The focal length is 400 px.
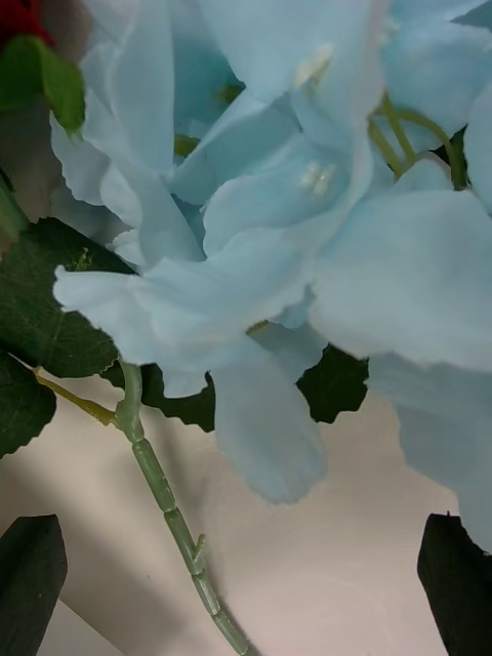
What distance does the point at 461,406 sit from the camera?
0.200 feet

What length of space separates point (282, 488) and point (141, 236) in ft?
0.167

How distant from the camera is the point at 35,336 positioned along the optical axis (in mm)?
96

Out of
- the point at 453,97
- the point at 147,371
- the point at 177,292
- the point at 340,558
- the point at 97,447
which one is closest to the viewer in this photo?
the point at 177,292

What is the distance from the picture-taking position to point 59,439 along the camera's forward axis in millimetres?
136

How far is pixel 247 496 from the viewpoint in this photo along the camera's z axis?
0.501ft

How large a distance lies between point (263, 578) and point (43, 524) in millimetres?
110

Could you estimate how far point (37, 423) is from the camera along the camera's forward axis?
10.0 centimetres

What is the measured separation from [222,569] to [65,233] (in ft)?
0.474

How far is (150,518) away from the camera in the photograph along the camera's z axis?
0.151 m

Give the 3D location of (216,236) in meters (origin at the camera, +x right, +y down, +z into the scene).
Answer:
(-0.004, -0.015, 0.066)

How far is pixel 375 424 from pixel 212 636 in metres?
0.123

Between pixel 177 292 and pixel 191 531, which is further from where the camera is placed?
pixel 191 531

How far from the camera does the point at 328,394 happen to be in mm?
88

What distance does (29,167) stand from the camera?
0.106m

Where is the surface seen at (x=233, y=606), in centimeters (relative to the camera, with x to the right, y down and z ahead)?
(-0.5, 12.0, 17.2)

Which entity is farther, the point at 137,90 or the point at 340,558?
the point at 340,558

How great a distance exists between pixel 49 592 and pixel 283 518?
88mm

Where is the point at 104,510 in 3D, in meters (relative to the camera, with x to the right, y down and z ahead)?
(-0.052, 0.068, 0.148)

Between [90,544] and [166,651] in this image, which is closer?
[90,544]

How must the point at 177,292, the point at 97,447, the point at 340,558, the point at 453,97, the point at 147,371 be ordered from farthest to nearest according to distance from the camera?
1. the point at 340,558
2. the point at 97,447
3. the point at 147,371
4. the point at 453,97
5. the point at 177,292

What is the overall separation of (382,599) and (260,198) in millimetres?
195

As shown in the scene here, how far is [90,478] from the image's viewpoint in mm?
142
